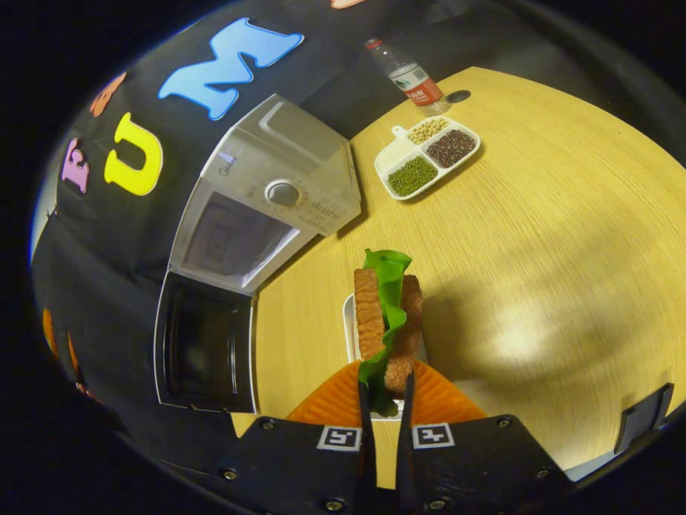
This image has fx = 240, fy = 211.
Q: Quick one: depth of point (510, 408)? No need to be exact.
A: 12 centimeters
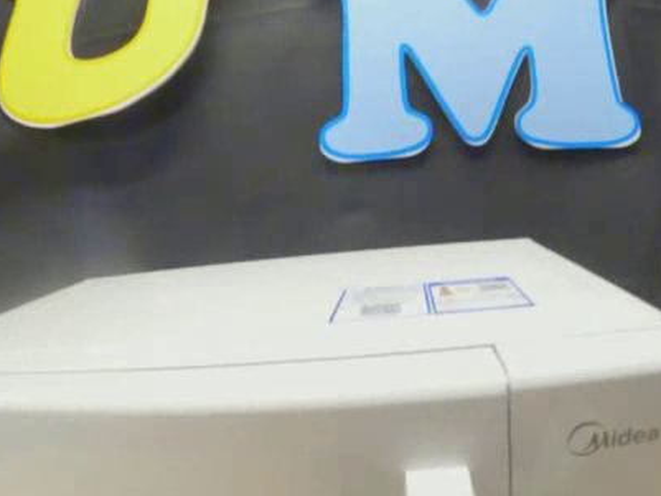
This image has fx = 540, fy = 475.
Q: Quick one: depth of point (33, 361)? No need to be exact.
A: 21 centimeters
